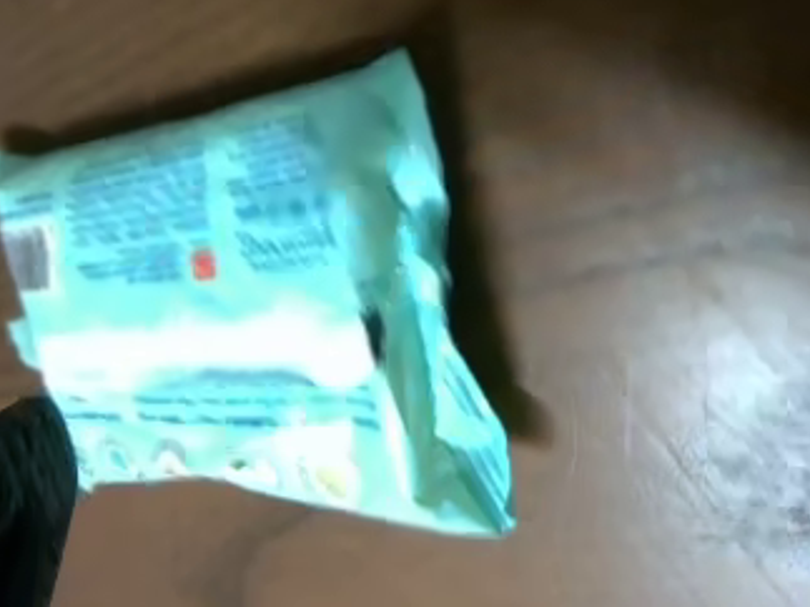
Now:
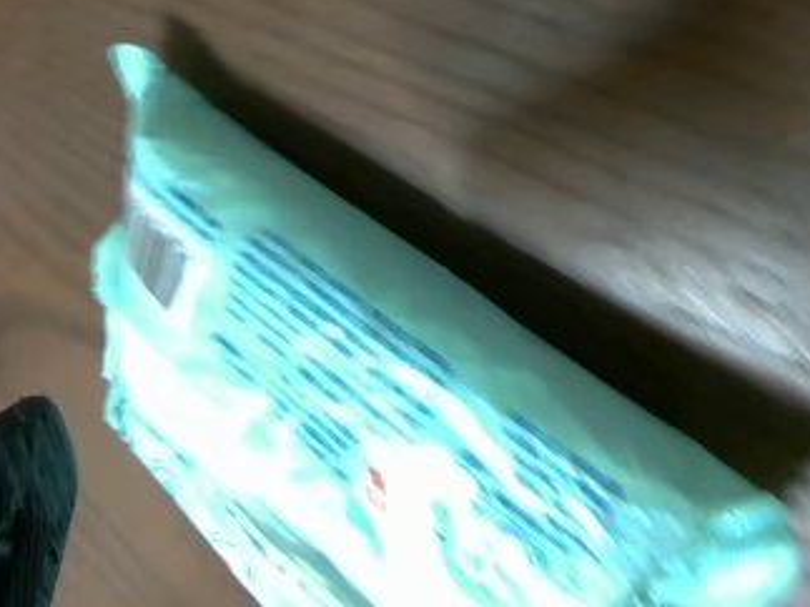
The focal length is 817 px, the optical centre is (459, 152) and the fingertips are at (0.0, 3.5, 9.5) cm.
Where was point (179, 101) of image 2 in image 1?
[15, 163]
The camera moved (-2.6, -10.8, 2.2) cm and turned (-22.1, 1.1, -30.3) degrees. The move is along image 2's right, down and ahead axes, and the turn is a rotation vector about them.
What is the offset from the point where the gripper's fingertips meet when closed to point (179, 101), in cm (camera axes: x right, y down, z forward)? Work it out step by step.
In image 1: (15, 163)
Lens distortion: small
Corrected for the turn = (15, 163) rotated by (22.1, -1.1, 30.3) degrees = (87, -429)
Shift in y = -429 − 101 = -530 px
Pixels from centre = -429 − 152 = -581 px
Depth = (focal length × move down − pixels from centre × move ahead) ÷ shift = (817 × (-10.8) − (-581) × 2.2) ÷ (-530) = (-8823.6 − (-1278.2)) ÷ (-530) = -7545.4 ÷ (-530) = 14.2 cm
Right of the camera = (x − centre x) × depth ÷ focal length = (179 − 459) × 14.2 ÷ 817 = -4.9 cm
Down from the camera = (y − centre y) × depth ÷ focal length = (101 − 152) × 14.2 ÷ 817 = -0.9 cm
From the fingertips = (right, down, depth) − fingertips = (-4.9, -0.9, 14.2) − (0.0, 3.5, 9.5) = (-4.9, -4.4, 4.7) cm
Would the fingertips close on that exact spot? no
